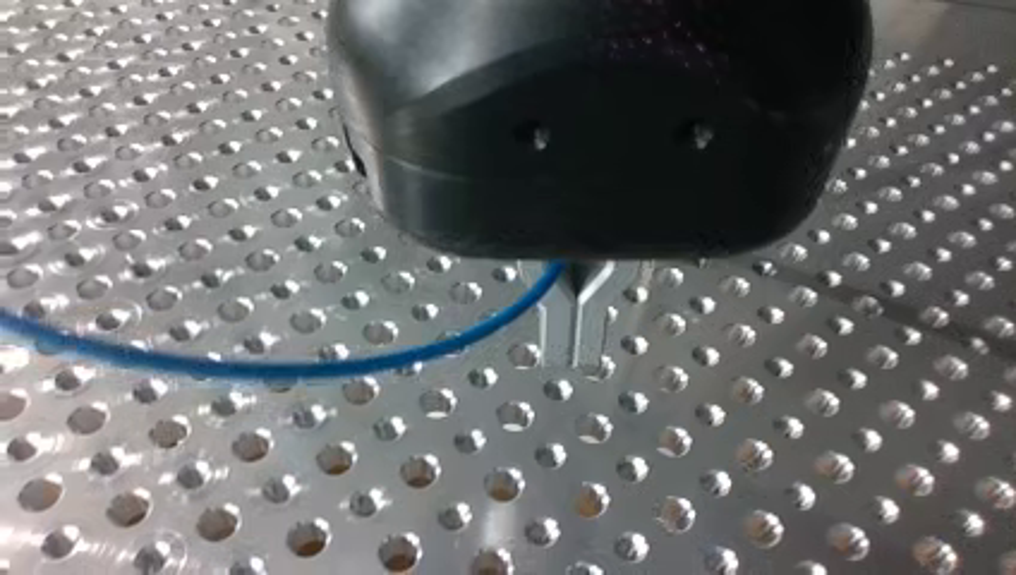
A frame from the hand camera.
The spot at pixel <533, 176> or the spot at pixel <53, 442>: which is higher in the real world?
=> The spot at pixel <533, 176>.
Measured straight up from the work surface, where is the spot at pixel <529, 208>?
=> 10.0 centimeters.
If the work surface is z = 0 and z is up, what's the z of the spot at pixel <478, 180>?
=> 10.4 centimeters.
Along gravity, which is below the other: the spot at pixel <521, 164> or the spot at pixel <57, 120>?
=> The spot at pixel <57, 120>.
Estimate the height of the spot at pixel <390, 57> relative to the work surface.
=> 11.5 centimeters.
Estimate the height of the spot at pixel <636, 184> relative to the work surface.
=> 10.5 centimeters.
